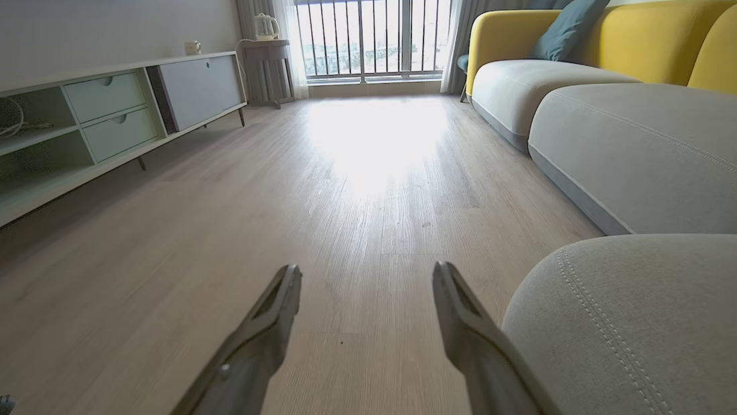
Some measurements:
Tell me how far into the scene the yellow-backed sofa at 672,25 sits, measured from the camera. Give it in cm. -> 134.9
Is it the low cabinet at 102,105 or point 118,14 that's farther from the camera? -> point 118,14
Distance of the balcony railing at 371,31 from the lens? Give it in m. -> 3.462
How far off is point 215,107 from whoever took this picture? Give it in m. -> 2.041
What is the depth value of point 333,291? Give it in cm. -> 83.2
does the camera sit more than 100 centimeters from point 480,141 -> yes
